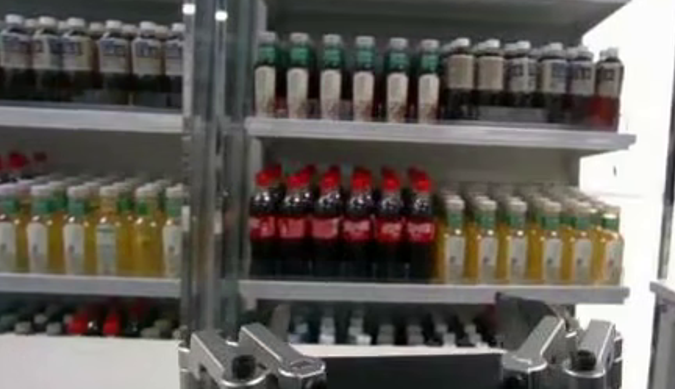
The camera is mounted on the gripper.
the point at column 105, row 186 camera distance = 119.4 centimeters
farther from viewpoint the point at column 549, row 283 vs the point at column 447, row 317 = the point at column 447, row 317
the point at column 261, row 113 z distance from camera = 117.1 centimeters
